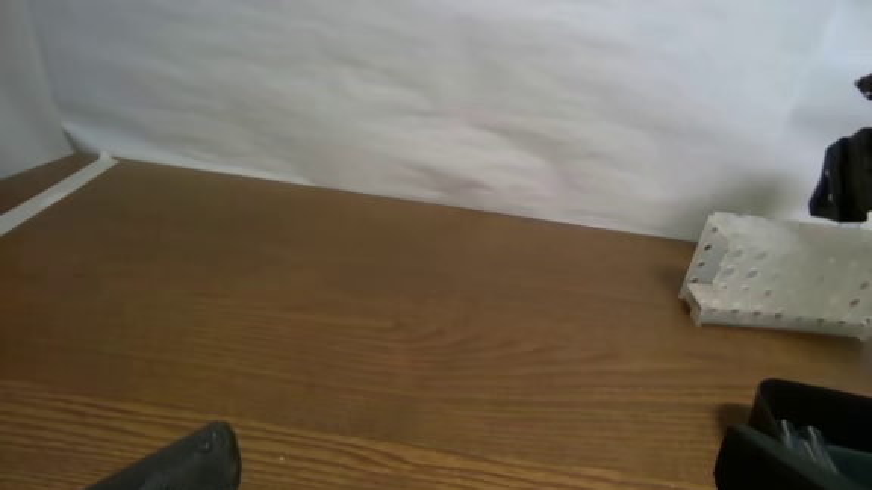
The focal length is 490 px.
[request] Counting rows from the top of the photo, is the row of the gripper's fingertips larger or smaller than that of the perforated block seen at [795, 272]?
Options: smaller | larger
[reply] larger
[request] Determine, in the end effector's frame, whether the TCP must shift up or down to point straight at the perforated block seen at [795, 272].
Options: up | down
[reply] down
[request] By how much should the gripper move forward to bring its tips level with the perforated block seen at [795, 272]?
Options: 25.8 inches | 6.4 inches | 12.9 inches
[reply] 12.9 inches
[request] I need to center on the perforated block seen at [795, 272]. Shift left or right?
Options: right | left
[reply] right
